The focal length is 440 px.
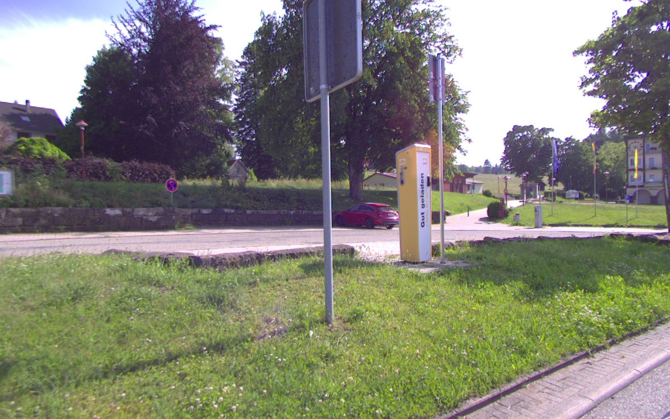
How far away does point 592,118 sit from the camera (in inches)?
636

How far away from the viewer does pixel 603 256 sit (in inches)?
341

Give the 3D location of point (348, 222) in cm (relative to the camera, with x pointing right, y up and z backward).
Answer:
(80, -73, -2618)

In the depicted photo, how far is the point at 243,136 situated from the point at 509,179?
52.6 meters

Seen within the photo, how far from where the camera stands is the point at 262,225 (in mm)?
24985

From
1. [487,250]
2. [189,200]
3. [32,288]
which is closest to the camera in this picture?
[32,288]

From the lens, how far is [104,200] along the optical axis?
61.2 feet

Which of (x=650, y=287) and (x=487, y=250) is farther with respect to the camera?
(x=487, y=250)

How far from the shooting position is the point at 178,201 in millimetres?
22711

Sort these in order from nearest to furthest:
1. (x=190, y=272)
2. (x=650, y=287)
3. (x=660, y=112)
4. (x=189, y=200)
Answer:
(x=190, y=272), (x=650, y=287), (x=660, y=112), (x=189, y=200)

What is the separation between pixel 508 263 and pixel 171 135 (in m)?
45.4

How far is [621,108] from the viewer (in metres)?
14.5

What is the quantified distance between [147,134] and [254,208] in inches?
1017

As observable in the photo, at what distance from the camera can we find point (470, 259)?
737cm

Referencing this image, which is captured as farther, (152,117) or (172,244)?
(152,117)

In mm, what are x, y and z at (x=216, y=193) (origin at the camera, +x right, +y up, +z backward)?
(-7113, 950, -25765)

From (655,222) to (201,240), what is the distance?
44129 millimetres

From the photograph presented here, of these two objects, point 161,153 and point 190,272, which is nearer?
point 190,272

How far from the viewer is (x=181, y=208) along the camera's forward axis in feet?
72.9

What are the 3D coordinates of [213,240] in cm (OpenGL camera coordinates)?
(-393, -98, -1395)

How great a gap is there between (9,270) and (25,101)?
79852mm

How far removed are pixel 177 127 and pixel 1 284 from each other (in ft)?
148

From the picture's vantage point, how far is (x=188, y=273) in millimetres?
4829
